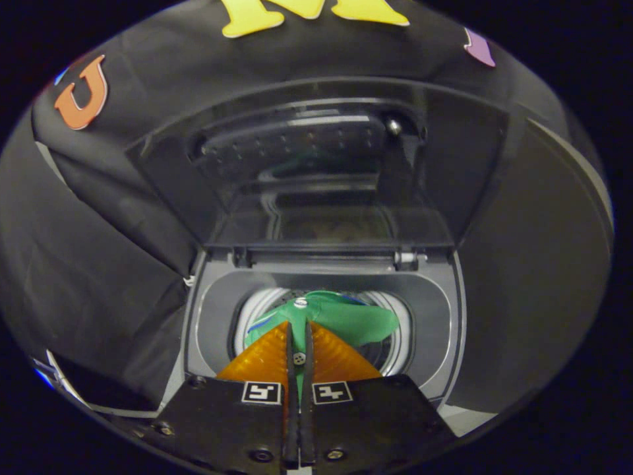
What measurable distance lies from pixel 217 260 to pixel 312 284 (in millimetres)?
132

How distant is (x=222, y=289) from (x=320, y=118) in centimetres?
25.3

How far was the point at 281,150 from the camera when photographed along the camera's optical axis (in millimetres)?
153

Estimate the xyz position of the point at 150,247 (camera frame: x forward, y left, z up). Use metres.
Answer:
(0.733, 0.741, -0.051)

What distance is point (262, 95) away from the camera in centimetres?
11.3

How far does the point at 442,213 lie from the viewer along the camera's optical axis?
0.183 meters

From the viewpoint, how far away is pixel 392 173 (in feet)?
0.525

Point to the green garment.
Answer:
(346, 317)

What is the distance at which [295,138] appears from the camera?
14.3 centimetres

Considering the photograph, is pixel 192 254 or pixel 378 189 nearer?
pixel 378 189

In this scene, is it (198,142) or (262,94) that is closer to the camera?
(262,94)

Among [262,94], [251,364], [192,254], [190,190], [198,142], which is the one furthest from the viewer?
[192,254]

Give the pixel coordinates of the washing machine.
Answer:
(441,310)

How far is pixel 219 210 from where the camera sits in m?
0.221

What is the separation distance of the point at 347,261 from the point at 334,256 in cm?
1.6

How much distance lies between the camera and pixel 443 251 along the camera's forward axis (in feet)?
0.727

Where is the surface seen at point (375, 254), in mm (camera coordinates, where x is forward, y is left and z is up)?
(236, -68, -22)

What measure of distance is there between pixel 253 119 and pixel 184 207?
156mm

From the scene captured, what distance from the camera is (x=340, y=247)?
239 mm
